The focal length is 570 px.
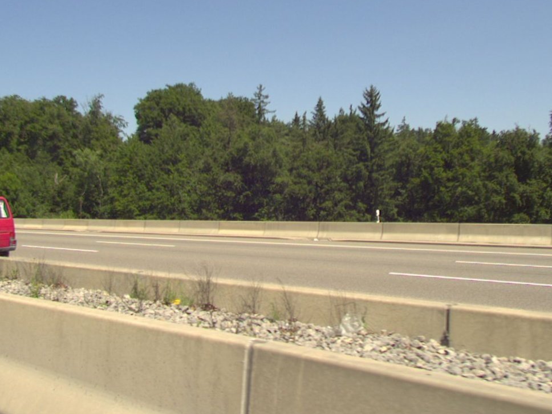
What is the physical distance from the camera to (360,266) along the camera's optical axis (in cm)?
1503

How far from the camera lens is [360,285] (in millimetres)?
11273

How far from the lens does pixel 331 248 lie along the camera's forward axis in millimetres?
22711

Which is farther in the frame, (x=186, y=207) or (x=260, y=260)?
(x=186, y=207)

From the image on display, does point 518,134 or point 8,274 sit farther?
point 518,134

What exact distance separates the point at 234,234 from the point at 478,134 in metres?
58.9

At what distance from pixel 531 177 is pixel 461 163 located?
28.6 feet

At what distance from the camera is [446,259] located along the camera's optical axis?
16776 mm

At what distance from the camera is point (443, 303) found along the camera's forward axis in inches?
355

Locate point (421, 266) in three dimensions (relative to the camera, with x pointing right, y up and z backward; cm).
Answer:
(376, -150, -1502)

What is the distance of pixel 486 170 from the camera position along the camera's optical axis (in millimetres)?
79306

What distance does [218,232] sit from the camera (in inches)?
1288

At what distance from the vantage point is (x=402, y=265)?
15.1 metres

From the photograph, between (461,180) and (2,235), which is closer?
(2,235)

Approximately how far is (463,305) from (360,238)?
1778 cm

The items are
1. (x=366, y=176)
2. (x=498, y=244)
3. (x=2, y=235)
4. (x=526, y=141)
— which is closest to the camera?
(x=2, y=235)

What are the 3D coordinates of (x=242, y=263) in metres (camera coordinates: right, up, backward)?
(-0.97, -1.57, -16.15)

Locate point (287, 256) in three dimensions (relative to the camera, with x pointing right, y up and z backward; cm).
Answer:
(36, -156, -1838)

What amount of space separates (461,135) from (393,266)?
68526 mm

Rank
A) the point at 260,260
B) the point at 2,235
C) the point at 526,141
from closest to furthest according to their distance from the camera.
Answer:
the point at 2,235 → the point at 260,260 → the point at 526,141

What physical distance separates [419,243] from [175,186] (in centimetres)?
5885

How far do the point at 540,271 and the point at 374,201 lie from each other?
67641 mm

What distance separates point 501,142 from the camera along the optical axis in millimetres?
77756
